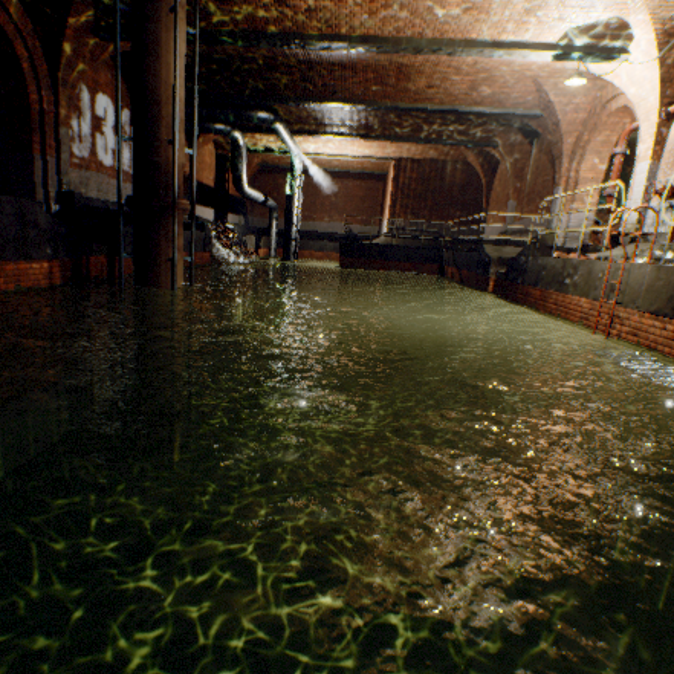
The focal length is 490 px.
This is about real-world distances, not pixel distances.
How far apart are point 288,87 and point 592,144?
9.34 m

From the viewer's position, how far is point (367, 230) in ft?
120

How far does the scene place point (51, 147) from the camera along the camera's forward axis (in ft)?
38.8

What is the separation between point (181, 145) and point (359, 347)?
52.1 feet

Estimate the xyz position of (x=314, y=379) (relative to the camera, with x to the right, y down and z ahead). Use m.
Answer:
(-0.96, 1.74, 19.19)

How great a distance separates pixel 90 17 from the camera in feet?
36.5

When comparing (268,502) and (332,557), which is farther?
(268,502)

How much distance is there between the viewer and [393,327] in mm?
25317

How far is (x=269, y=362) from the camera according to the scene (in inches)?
804

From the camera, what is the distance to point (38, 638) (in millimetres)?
5600

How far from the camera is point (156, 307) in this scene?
970cm

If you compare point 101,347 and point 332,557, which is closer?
point 332,557

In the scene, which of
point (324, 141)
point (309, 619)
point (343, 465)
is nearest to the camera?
point (309, 619)

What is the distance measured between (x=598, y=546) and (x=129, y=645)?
22.8ft

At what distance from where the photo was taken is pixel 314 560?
26.2 feet

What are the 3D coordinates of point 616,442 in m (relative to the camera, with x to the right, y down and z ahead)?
(4.28, 1.65, 7.78)

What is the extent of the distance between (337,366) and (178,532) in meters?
14.1

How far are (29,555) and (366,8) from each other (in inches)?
463

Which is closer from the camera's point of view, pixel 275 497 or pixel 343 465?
pixel 275 497

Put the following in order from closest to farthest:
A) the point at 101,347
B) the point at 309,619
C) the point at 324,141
the point at 309,619 < the point at 101,347 < the point at 324,141

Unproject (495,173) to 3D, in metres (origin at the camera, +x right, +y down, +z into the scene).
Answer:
(7.74, -7.98, 25.36)

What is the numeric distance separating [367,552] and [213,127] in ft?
54.9

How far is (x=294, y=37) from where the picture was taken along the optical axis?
37.5ft
